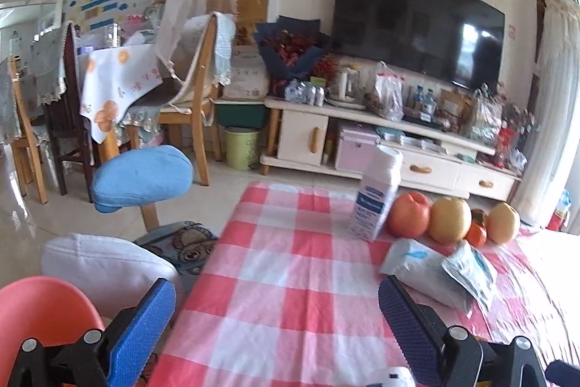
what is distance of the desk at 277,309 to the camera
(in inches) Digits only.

10.2

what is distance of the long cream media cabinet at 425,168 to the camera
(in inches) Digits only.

52.7

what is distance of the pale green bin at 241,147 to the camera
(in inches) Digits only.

58.8

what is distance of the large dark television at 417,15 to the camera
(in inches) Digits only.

43.2

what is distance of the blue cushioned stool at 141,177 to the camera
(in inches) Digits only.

21.3

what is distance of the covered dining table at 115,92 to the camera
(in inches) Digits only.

36.2

